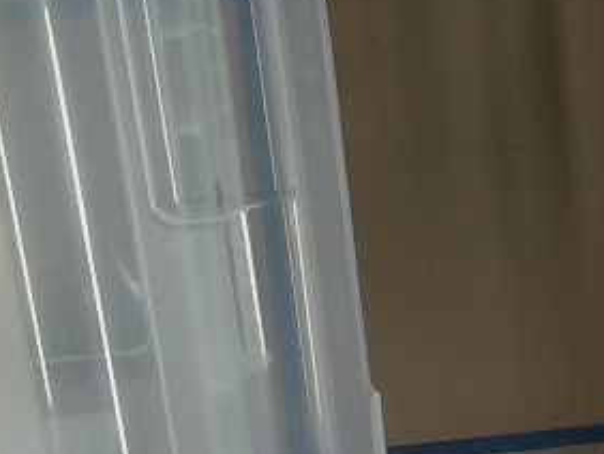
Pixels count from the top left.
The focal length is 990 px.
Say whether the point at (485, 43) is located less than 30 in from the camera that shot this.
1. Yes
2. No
1
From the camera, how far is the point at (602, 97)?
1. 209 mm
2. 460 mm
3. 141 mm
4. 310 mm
2
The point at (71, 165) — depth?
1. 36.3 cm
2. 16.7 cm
1
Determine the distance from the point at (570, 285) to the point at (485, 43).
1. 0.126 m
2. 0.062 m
1
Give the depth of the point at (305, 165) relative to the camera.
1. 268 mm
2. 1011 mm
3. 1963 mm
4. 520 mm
1
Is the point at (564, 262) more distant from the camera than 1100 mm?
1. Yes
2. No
2
